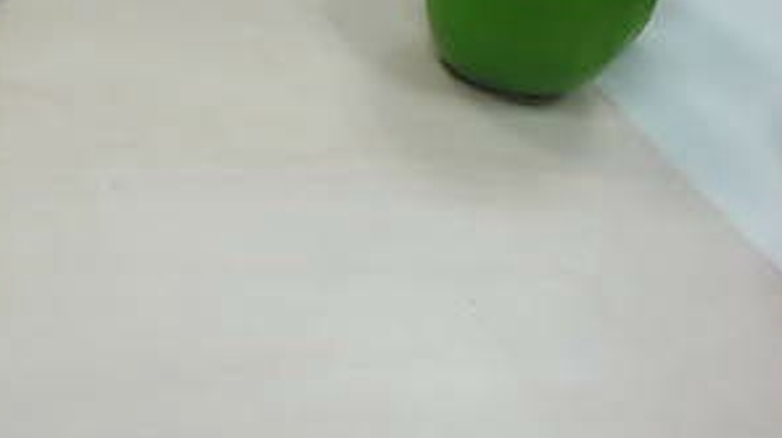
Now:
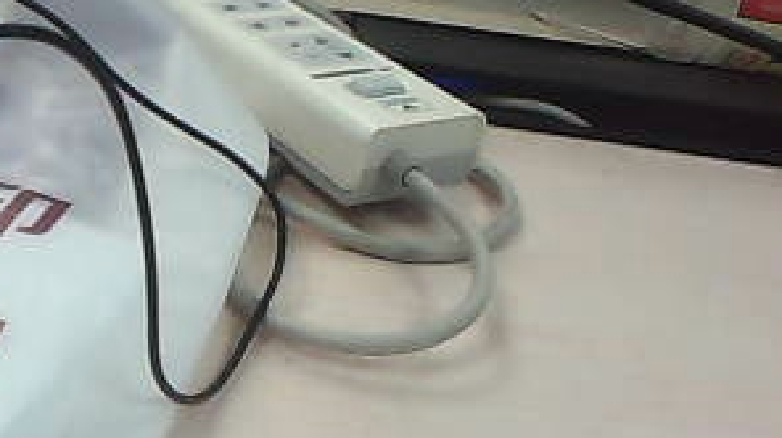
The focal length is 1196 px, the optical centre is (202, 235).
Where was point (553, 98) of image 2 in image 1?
out of view
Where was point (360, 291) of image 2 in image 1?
out of view
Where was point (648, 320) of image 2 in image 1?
[128, 65]
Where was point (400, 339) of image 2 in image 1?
out of view
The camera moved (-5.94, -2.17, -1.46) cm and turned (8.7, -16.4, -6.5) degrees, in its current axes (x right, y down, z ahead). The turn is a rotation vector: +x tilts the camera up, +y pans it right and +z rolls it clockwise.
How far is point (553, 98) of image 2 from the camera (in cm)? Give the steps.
Same point in image 1: out of view, so can't triangulate
Estimated depth ≈ 54.5 cm
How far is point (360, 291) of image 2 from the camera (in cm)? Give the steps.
Same point in image 1: out of view, so can't triangulate
Estimated depth ≈ 41.1 cm
